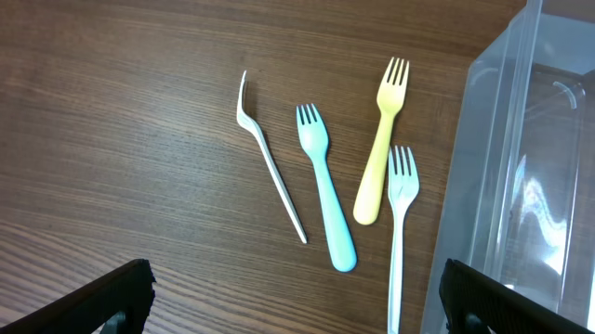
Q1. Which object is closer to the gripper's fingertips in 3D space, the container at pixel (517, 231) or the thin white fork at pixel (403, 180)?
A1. thin white fork

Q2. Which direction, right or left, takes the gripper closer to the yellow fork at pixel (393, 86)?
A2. right

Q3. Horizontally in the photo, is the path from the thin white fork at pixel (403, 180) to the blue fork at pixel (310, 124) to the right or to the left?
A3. left

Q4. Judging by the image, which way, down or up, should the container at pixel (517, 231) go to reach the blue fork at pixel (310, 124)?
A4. up

